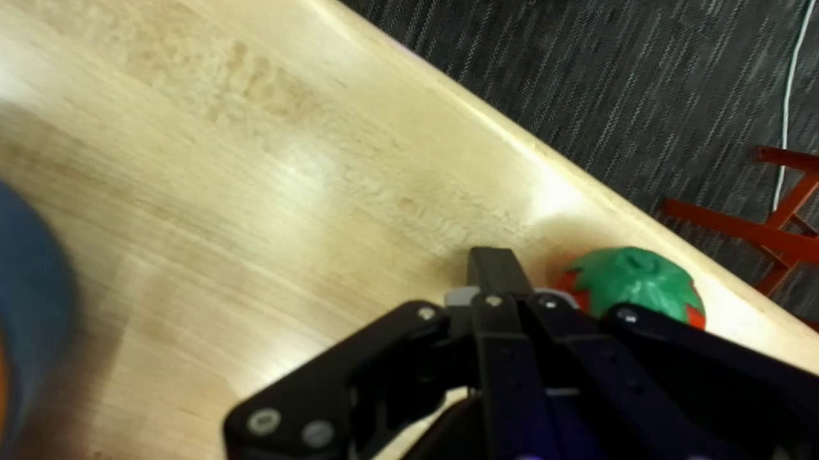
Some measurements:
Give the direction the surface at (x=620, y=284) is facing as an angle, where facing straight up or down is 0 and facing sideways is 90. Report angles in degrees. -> 52°
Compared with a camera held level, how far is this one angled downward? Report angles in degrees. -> 75°
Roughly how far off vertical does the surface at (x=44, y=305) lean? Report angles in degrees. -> 14°
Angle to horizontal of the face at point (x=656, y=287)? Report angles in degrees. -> 42°
